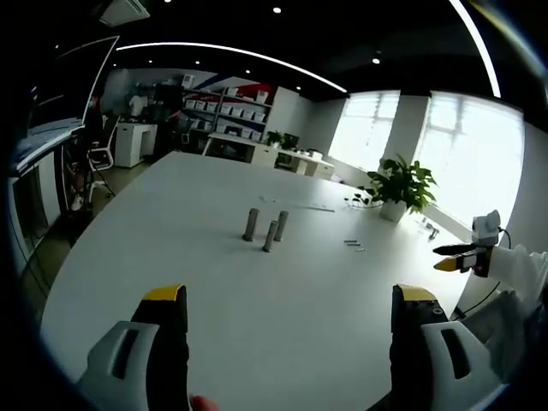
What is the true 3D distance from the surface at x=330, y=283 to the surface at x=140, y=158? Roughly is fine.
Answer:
Approximately 399 centimetres
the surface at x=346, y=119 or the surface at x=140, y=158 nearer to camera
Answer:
The surface at x=140, y=158
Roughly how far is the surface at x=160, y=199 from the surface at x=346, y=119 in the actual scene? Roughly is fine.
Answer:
Approximately 473 centimetres
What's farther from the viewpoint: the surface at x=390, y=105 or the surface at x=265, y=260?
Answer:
The surface at x=390, y=105
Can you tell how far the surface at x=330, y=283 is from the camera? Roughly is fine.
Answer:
Approximately 30 centimetres
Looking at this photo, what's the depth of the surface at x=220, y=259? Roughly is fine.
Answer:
Approximately 28 centimetres
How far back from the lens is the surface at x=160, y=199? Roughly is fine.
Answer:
Approximately 38 centimetres
